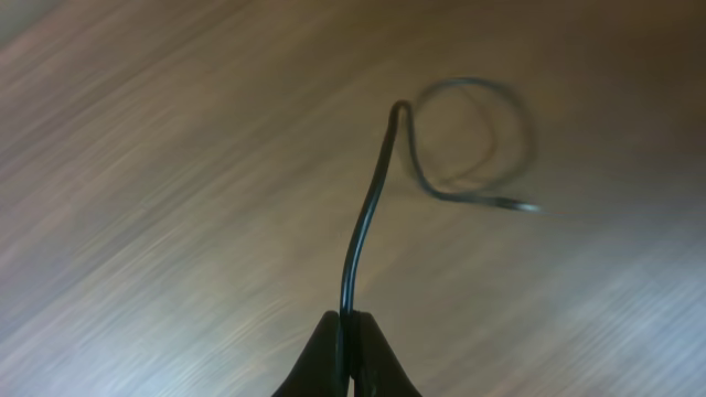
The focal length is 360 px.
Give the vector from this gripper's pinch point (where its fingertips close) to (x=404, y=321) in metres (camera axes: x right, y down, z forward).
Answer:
(0.042, 0.061, 0.181)

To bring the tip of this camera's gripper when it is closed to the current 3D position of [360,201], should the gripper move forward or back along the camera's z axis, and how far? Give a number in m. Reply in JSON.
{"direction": "forward", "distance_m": 0.197}

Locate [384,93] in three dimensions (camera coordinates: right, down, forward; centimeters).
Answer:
(3.0, -8.9, 30.6)

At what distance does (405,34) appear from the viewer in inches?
12.34

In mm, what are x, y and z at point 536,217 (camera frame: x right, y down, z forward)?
(148, 16, 282)

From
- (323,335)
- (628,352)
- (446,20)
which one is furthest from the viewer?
(446,20)

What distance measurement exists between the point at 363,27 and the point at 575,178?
0.219 m

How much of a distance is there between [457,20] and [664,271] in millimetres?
261

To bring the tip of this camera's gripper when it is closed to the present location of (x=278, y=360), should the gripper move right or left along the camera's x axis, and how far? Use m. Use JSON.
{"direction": "left", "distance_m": 0.055}

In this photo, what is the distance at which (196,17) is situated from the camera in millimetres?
329

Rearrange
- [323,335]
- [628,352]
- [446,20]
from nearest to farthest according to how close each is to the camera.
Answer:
[323,335], [628,352], [446,20]

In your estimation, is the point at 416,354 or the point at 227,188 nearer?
the point at 416,354

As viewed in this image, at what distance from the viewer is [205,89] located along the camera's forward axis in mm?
316

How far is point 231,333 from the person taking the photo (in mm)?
281

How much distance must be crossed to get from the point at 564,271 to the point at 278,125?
258mm

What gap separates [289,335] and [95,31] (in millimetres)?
331

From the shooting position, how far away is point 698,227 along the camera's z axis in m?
0.274

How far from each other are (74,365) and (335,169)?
0.263 meters

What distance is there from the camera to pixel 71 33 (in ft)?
1.094

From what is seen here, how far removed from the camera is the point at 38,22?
0.337m

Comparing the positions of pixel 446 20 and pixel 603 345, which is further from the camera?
pixel 446 20

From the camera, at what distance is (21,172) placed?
31.4 centimetres

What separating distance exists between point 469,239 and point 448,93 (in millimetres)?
124

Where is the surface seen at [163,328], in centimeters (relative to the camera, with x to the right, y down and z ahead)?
(-14.9, 10.5, 28.5)

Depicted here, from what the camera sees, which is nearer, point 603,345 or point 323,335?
point 323,335

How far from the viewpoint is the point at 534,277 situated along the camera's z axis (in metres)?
0.275

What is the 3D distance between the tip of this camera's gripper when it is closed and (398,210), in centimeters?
20.0
